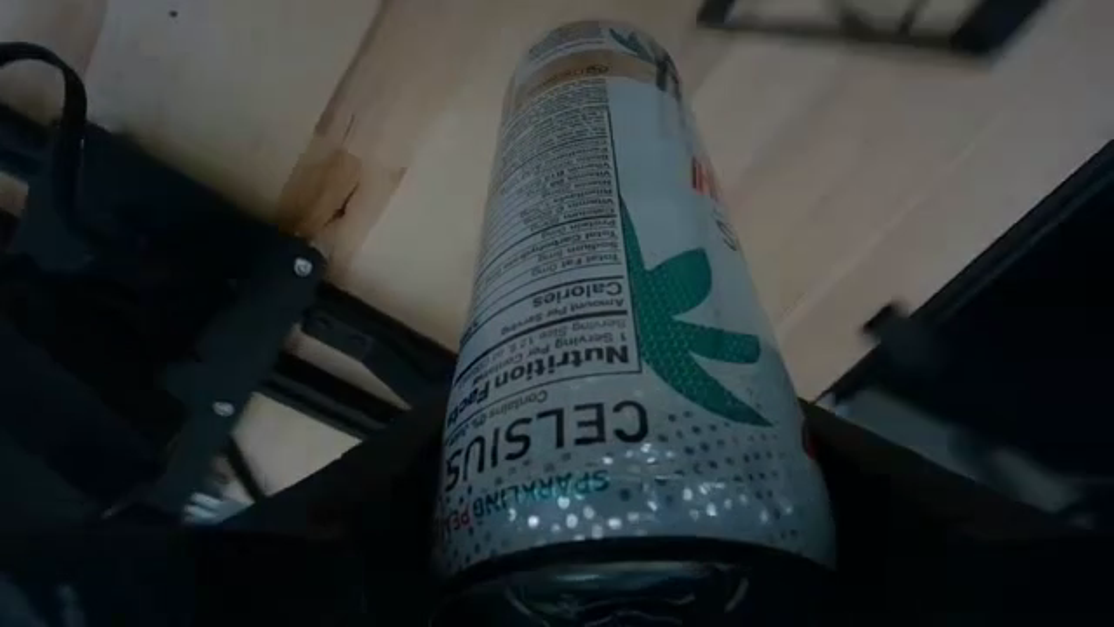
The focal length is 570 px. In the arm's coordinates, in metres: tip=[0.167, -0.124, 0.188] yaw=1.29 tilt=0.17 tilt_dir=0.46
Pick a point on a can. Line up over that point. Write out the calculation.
Can: pixel (629, 467)
Where the gripper would land: (537, 177)
Gap right in the picture ≈ -0.006 m (measured in the arm's xy plane; from this camera angle, the point appears right of the landing spot)
Gap up in the picture ≈ 0.020 m (measured in the arm's xy plane; from this camera angle, the point appears below the landing spot)
Picture right, in the arm's axes = (cos(yaw), sin(yaw)) = (cos(1.29), sin(1.29)) = (0.277, 0.961)
Picture up, in the arm's axes = (-sin(yaw), cos(yaw)) = (-0.961, 0.277)
Move = gap right · picture right + gap up · picture up = -0.006 · (0.277, 0.961) + 0.020 · (-0.961, 0.277) = (-0.021, 0.000) m
Target = tip + move = (0.167, -0.124) + (-0.021, 0.000) = (0.146, -0.124) m
Distance to move = √((-0.021)² + 0.000²) = 0.021 m
Already lined up (within 0.02 m)? 0.021 ≥ 0.02, so no
